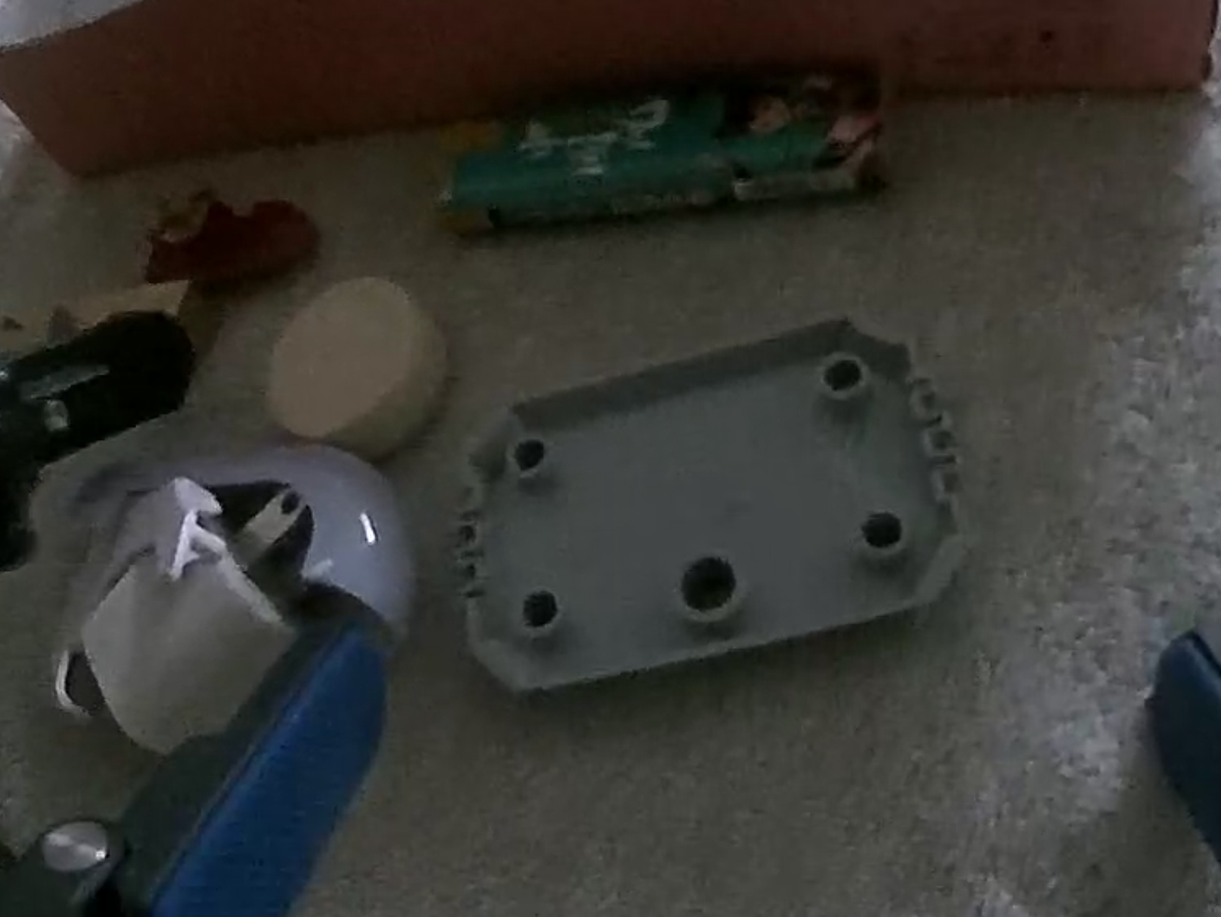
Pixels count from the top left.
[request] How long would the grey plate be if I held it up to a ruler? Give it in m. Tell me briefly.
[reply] Roughly 0.070 meters.
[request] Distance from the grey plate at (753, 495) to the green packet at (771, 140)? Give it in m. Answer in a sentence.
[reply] The distance is about 0.057 meters.
